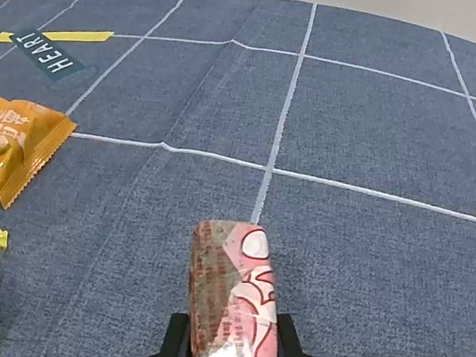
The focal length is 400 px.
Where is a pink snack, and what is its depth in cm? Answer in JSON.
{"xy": [233, 311], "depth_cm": 10.1}
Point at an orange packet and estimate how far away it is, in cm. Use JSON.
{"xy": [8, 140], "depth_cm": 16.3}
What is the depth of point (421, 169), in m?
0.18
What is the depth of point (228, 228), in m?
0.12
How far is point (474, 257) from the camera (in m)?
0.15
